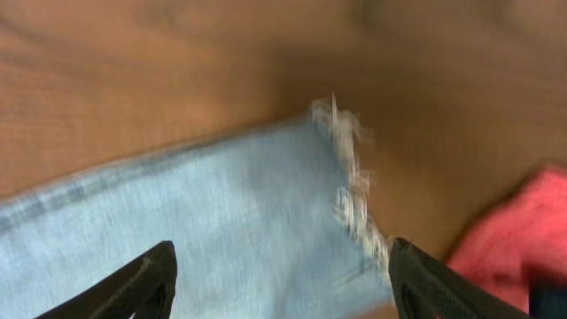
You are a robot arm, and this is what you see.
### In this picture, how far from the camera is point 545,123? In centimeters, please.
20.3 centimeters

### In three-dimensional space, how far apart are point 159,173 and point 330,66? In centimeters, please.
13.2 centimeters

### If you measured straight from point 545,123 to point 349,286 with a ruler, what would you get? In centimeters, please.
18.1 centimeters

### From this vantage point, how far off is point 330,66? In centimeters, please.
19.3 centimeters

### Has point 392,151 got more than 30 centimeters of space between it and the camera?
no

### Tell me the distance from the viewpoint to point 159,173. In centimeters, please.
18.6 centimeters

